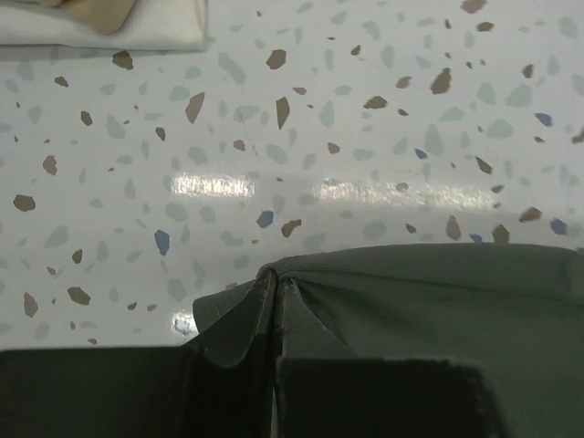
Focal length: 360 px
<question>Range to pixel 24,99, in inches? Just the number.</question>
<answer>11.8</answer>
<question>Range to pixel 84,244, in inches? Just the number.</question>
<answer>11.7</answer>
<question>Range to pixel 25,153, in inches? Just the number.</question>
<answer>11.8</answer>
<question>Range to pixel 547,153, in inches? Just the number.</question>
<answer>11.6</answer>
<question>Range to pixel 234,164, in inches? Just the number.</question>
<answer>11.7</answer>
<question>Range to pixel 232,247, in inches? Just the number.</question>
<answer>11.7</answer>
